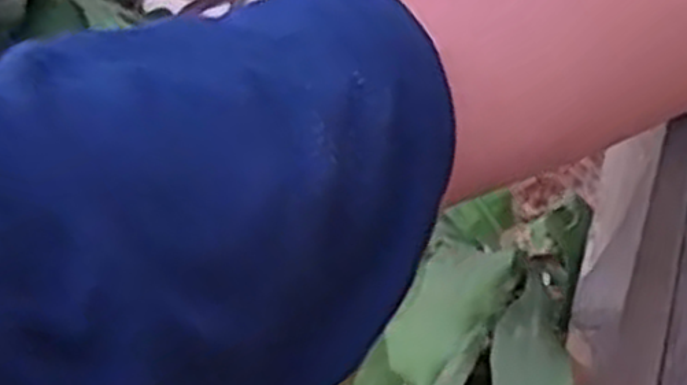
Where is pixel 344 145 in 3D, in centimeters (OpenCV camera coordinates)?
(0.1, -1.4, 32.3)

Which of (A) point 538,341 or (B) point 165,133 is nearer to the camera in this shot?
(B) point 165,133

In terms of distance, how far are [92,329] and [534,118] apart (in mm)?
206

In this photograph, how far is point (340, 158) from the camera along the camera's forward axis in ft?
1.053

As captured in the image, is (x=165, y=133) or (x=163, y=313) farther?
(x=165, y=133)

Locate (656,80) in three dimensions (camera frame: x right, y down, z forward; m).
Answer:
(0.118, -0.043, 0.398)

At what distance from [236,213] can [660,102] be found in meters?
0.196

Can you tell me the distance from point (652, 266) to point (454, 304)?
0.524ft

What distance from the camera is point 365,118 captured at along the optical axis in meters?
0.331

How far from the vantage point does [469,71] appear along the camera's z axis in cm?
38.0

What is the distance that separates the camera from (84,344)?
24.2 centimetres

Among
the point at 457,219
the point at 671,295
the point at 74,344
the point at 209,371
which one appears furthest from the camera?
the point at 457,219

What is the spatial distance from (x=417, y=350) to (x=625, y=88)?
0.410 meters

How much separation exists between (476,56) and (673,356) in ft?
1.949

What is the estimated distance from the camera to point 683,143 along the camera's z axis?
0.710 meters

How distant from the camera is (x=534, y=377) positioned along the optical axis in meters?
0.839

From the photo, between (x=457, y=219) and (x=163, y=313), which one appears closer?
(x=163, y=313)

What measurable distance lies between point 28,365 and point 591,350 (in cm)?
67.3

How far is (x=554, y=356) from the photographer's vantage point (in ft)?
2.792

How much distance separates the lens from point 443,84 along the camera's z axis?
363 millimetres

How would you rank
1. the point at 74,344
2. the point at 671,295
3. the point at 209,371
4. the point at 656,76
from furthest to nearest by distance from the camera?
the point at 671,295, the point at 656,76, the point at 209,371, the point at 74,344

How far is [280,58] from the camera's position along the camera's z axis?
13.02 inches

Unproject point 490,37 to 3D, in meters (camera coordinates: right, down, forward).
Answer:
(0.051, -0.054, 0.376)
